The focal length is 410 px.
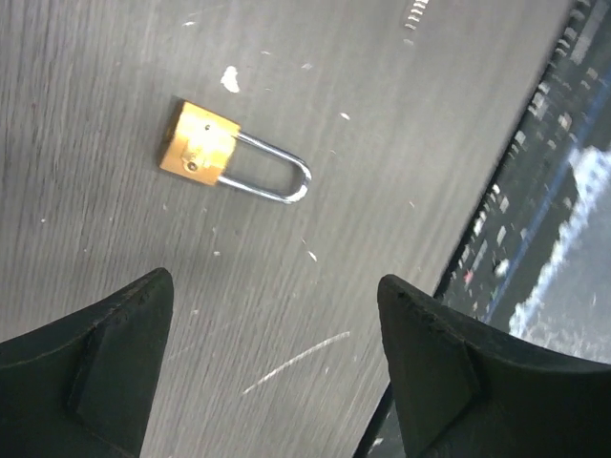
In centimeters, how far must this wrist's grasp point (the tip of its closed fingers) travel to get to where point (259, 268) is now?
7.5

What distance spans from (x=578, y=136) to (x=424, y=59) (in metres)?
0.164

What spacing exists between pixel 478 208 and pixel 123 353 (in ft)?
0.850

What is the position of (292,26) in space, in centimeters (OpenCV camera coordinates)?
(-0.6, -8.9, 18.1)

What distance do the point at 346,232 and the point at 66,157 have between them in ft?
0.488

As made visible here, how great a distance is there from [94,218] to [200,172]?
0.050 m

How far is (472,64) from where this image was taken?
0.783 feet

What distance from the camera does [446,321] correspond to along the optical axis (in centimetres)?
9.8

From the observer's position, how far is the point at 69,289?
177mm

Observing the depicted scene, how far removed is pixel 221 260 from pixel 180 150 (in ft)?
0.214

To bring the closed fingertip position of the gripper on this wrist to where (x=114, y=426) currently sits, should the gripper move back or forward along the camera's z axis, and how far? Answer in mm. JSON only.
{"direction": "back", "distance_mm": 55}

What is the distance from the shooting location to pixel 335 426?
0.314 m

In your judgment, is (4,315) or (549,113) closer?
(4,315)

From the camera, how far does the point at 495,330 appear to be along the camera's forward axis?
96 millimetres

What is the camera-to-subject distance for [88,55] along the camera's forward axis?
5.82 inches

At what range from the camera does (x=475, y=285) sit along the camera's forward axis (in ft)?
1.073

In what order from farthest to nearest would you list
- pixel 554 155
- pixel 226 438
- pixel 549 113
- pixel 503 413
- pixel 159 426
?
pixel 554 155 > pixel 549 113 > pixel 226 438 > pixel 159 426 > pixel 503 413

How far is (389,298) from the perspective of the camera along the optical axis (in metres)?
0.133

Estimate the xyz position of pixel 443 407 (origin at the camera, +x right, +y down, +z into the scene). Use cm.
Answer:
(3.0, 3.9, 9.0)

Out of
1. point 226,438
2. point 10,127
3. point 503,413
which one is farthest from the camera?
point 226,438

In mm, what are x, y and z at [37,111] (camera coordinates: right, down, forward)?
(-100, -44, 146)

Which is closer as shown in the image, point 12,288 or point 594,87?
point 12,288

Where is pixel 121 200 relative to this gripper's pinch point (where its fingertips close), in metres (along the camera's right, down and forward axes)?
(-0.067, -0.031, 0.025)

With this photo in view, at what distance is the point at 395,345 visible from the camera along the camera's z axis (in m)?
0.126

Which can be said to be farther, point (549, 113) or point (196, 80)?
point (549, 113)

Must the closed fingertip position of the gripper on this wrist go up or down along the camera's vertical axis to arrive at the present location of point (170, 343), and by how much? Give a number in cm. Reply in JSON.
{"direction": "down", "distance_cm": 4.2}

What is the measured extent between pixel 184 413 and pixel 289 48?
0.207m
